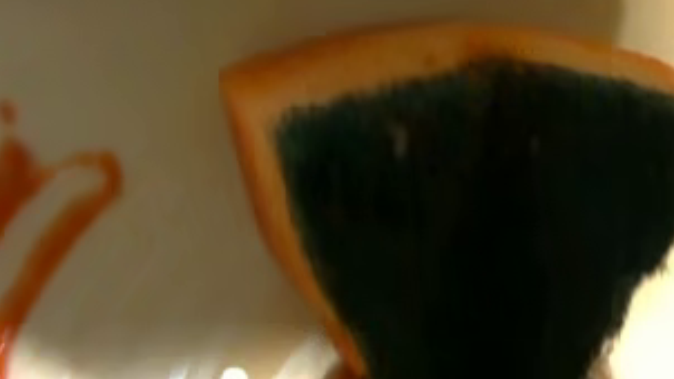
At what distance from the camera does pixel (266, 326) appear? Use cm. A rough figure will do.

11 centimeters

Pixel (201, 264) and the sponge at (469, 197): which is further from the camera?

pixel (201, 264)

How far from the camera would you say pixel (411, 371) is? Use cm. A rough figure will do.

8 centimeters

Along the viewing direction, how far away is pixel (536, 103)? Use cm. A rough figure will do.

7 centimeters

